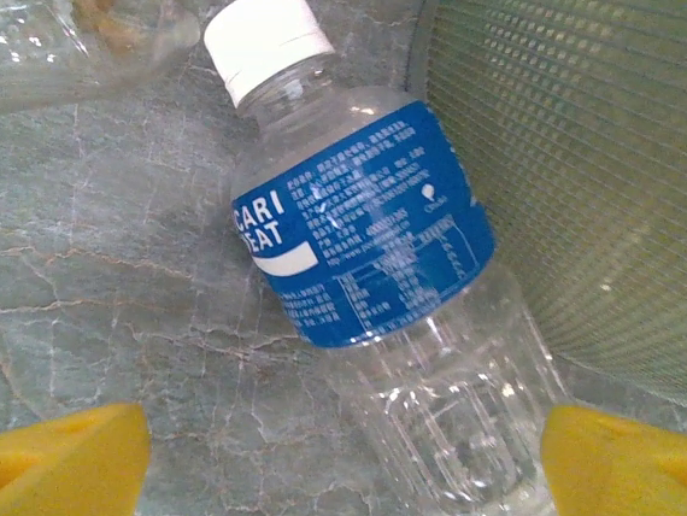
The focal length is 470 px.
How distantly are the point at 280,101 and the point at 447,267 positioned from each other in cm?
5.9

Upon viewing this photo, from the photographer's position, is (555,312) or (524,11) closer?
(524,11)

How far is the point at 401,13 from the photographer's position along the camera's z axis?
6.94 inches

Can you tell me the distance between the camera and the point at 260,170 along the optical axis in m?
0.113

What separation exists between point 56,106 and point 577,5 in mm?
143

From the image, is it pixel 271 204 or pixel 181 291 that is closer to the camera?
pixel 271 204

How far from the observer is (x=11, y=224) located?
13.7cm

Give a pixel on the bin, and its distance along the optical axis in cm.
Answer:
(581,169), 10.2 cm

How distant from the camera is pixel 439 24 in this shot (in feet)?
0.529

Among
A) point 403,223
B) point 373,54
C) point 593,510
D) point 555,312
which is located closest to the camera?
point 593,510

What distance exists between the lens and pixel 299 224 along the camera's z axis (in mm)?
108

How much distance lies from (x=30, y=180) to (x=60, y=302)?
1.47 inches

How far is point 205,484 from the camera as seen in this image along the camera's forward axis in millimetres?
157

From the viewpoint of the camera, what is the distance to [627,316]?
0.112 metres

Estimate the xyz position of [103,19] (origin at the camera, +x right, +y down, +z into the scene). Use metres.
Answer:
(-0.075, -0.074, 0.144)

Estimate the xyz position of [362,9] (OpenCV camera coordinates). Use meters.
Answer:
(0.007, -0.092, 0.171)

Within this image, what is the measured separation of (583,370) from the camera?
209 mm

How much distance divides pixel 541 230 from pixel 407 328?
1.76 inches
